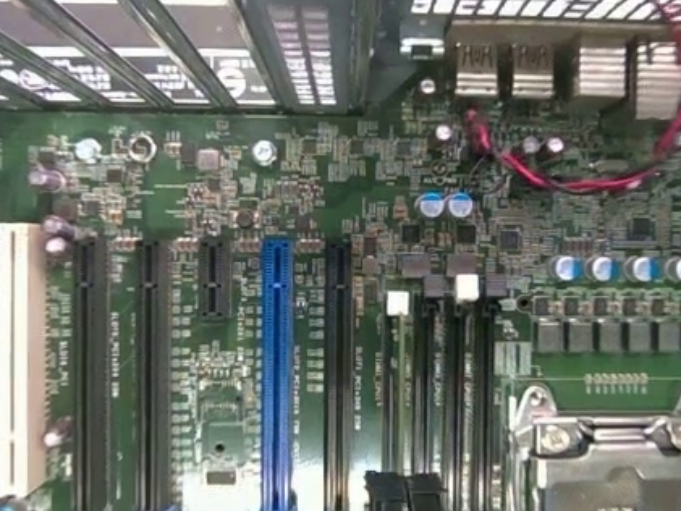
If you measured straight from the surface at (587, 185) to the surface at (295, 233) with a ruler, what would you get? 10.1 cm
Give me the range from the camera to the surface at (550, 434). 21.3 cm
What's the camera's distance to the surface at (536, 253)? 21.9 cm
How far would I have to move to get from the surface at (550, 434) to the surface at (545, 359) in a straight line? 2.5 cm
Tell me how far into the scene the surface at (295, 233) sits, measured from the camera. 22.0 cm
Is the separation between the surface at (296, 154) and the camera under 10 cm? No
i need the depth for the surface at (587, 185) 21.2 cm
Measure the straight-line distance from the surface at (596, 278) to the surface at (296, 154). 11.0 cm
